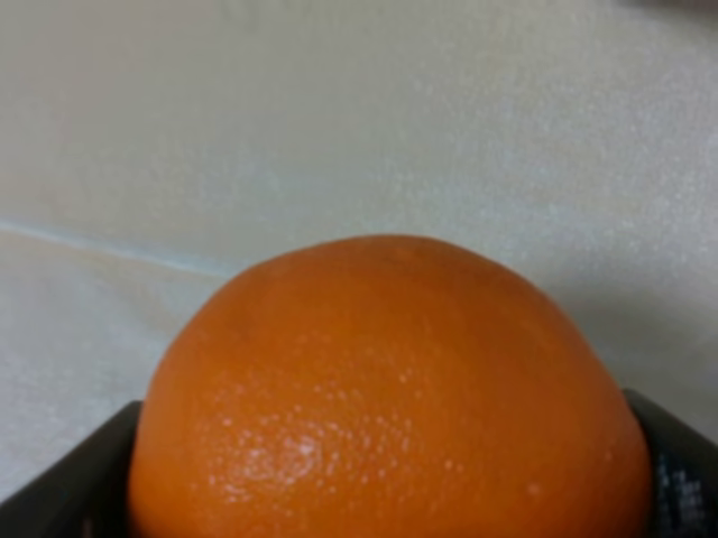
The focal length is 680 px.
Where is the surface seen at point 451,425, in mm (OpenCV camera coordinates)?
(10, 18, 78)

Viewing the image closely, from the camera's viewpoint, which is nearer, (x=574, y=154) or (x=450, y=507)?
(x=450, y=507)

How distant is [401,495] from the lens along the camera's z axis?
0.07 meters

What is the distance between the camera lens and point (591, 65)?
221 millimetres

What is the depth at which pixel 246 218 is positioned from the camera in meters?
0.23

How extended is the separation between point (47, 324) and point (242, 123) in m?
0.10

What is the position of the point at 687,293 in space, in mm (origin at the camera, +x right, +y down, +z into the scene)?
(111, 8, 235)

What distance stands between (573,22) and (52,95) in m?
0.17

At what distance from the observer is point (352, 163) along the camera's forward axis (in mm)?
230

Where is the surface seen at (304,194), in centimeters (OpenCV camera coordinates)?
(-1.9, -2.6, 23.3)

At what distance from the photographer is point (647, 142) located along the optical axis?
22.5cm

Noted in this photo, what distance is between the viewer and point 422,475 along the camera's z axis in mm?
75

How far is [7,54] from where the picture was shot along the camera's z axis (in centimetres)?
22.7

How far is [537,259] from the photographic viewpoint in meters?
0.23

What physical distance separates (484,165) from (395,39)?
5.0 cm

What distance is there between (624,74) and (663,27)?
1.8 centimetres

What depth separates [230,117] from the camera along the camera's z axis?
0.750 feet

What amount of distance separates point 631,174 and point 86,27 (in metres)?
0.18

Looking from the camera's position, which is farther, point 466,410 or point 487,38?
point 487,38

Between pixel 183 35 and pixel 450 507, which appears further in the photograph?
pixel 183 35

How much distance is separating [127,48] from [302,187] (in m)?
0.07
